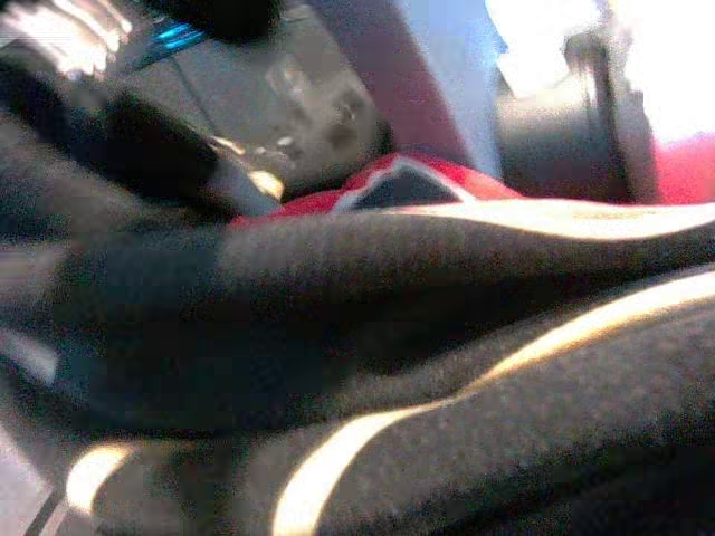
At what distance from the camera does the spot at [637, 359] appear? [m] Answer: 0.058
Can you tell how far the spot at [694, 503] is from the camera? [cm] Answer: 5.8
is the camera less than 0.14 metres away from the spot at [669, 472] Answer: yes
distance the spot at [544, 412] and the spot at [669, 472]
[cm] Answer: 1.9
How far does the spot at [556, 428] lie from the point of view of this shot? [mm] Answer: 61
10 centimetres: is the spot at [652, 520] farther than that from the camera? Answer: no
